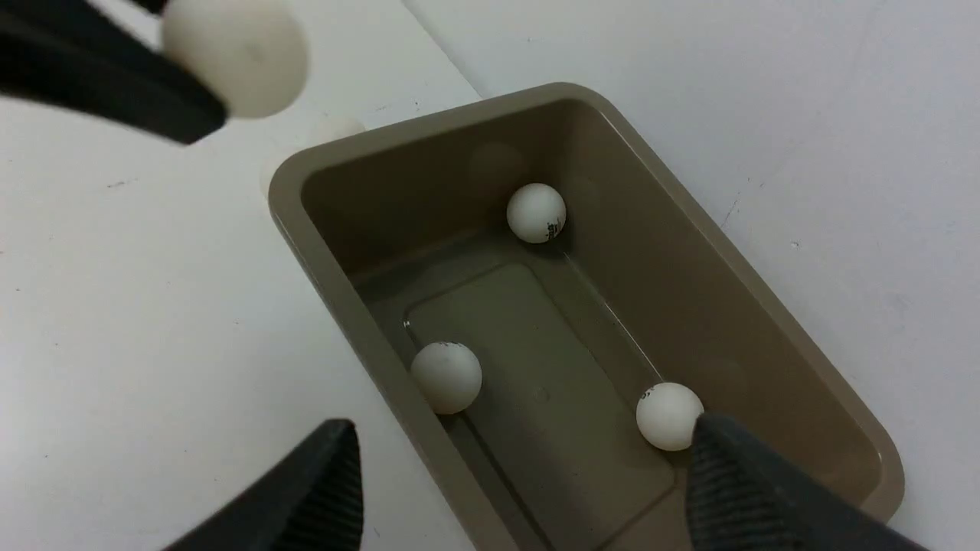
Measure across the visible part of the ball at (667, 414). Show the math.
Physical size ~ 3.9 cm
Edges: (655, 446), (679, 384)
Size in pixels = sqrt((679 - 655)**2 + (446 - 384)**2) = 66 px
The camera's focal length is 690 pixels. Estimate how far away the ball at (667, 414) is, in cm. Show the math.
Depth = focal length * physical size / size in pixels = 690 * 3.9 / 66 = 40.8 cm
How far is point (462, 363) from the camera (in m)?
0.37
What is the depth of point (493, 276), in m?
0.46
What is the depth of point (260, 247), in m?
0.42
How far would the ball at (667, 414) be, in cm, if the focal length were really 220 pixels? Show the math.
Depth = focal length * physical size / size in pixels = 220 * 3.9 / 66 = 13.0 cm
